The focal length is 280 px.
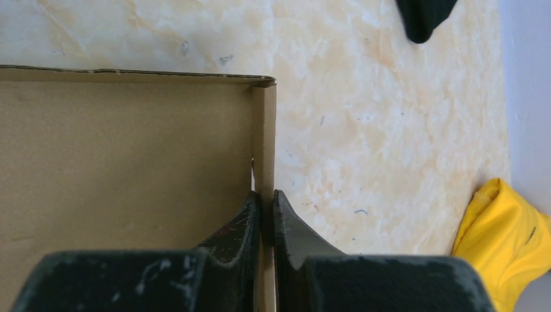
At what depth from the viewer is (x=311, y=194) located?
0.23 metres

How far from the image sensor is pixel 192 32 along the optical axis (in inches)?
6.28

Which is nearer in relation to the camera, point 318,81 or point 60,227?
point 60,227

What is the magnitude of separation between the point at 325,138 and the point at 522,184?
51.1 centimetres

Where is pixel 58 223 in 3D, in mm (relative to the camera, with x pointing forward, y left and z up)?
(137, 107, -32)

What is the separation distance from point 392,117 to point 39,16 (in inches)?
10.58

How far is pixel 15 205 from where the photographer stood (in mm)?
127

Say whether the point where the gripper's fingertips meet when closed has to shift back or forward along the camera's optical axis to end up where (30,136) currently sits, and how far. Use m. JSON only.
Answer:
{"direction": "back", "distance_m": 0.025}

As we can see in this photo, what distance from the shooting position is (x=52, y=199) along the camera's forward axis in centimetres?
13.4

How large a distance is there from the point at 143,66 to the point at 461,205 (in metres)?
0.43

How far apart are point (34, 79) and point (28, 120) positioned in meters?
0.02

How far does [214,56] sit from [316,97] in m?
0.09

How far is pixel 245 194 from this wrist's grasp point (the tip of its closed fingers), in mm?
27

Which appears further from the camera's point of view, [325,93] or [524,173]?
[524,173]

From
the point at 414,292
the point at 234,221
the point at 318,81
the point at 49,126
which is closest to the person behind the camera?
the point at 414,292

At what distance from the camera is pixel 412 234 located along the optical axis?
1.091 ft

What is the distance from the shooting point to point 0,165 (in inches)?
4.76

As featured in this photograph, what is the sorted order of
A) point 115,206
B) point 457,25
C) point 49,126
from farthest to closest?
point 457,25 → point 115,206 → point 49,126

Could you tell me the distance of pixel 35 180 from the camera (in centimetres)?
12.9

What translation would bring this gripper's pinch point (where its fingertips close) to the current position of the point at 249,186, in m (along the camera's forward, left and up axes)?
(0.022, 0.012, 0.003)

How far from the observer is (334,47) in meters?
0.22

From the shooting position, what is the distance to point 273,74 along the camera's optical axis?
194mm

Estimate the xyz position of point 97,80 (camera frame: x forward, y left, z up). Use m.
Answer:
(0.135, 0.086, 0.037)

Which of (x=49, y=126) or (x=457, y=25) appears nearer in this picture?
(x=49, y=126)

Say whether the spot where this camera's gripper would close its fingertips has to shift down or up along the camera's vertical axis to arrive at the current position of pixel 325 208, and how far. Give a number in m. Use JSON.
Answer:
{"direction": "down", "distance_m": 0.024}

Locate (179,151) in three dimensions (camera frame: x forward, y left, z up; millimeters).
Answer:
(154, 53, 4)

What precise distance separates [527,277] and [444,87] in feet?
1.43
